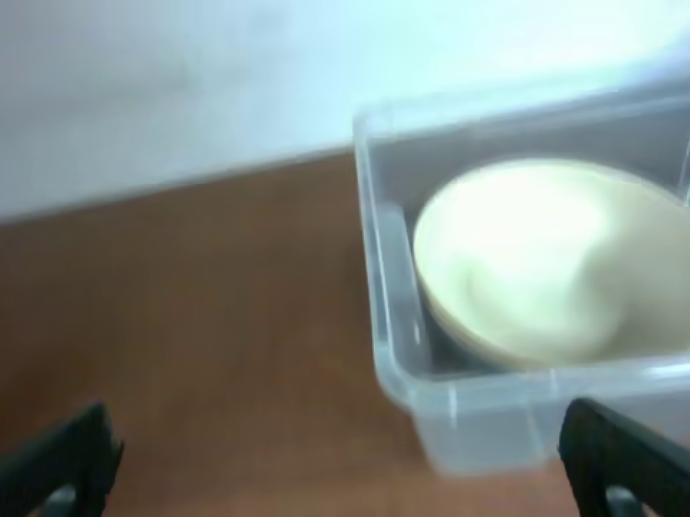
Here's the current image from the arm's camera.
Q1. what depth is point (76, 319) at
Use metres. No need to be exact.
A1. The camera is 0.48 metres from point (76, 319).

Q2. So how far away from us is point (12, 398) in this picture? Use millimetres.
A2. Close to 417 millimetres.

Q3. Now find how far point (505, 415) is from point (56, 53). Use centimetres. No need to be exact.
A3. ~59 centimetres

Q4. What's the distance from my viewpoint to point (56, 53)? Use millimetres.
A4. Its depth is about 522 millimetres.

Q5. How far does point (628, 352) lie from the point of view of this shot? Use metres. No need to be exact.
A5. About 0.30 metres.

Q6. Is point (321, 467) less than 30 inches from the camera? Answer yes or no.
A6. yes

